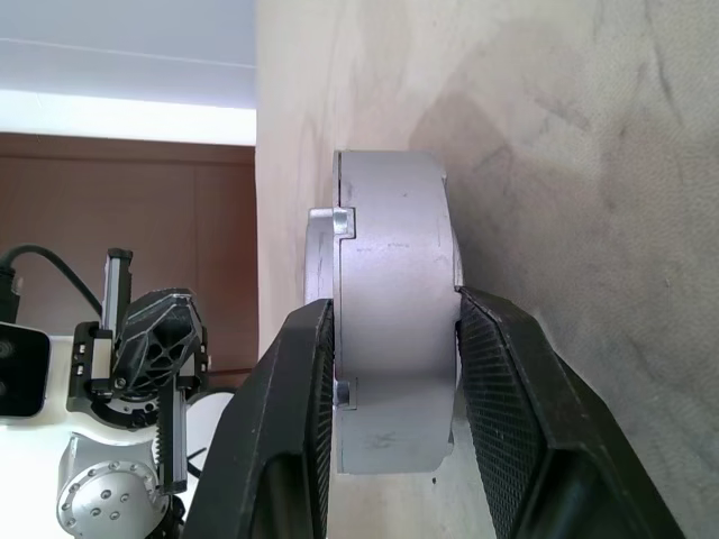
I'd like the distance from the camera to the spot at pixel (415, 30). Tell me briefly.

The camera is 159 millimeters from the spot at pixel (415, 30).

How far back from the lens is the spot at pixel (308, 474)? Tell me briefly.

It's roughly 61 millimeters from the lens.

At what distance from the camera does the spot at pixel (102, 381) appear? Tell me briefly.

It's 221 millimeters away.

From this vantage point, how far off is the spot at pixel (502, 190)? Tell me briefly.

114 millimeters.

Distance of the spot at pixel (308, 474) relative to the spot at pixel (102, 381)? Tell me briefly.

Roughly 202 millimeters in a straight line.

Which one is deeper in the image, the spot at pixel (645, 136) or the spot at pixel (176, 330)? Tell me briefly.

The spot at pixel (176, 330) is farther.

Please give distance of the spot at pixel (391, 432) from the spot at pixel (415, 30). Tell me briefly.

Around 137 millimeters.

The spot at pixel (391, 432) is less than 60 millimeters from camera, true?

No.

